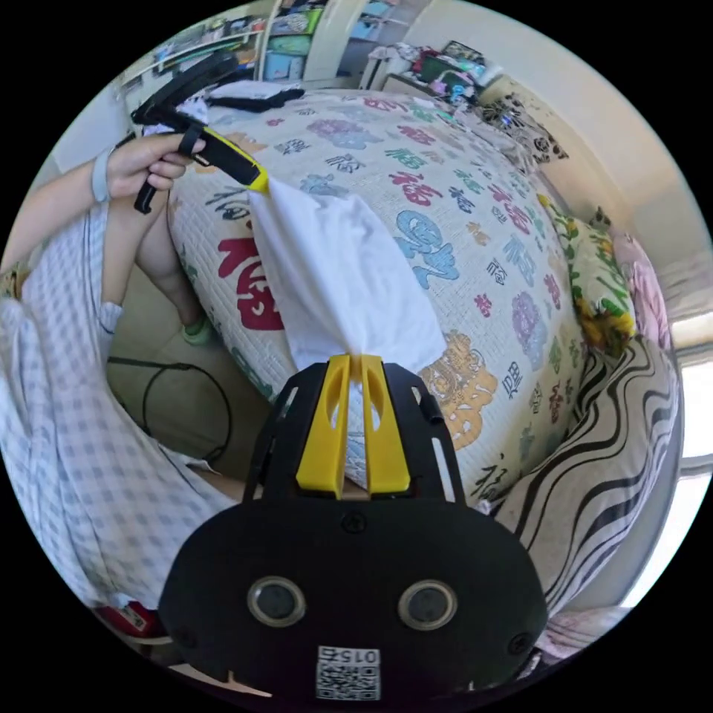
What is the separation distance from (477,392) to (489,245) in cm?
39.3

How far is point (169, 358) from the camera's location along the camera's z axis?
0.660m

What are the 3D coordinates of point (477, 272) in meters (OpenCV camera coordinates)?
(0.275, -0.208, 0.413)

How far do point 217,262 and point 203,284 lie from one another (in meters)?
0.054

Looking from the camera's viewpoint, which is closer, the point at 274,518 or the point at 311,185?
the point at 274,518

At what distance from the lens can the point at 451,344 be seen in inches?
14.35

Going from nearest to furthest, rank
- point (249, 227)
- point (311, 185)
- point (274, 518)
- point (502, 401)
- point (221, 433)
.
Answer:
point (274, 518)
point (249, 227)
point (311, 185)
point (502, 401)
point (221, 433)

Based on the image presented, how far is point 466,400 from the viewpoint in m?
0.365

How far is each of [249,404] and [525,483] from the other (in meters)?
0.903

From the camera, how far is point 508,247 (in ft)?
1.555

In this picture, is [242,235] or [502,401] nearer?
[242,235]

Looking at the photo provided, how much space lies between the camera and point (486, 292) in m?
0.414

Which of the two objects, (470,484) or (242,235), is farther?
(470,484)

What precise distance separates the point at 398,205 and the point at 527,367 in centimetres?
50.1

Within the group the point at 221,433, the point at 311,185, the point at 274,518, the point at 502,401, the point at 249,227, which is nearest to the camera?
the point at 274,518

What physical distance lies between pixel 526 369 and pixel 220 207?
2.506ft

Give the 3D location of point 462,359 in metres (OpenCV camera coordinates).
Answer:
(0.197, -0.005, 0.371)

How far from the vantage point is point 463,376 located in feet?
1.205

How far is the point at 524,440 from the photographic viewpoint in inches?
16.76

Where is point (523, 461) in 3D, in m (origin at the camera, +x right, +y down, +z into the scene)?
(0.447, 0.268, 0.424)

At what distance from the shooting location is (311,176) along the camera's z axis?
13.07 inches

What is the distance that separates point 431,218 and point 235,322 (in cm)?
45.4

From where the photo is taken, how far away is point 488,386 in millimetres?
386
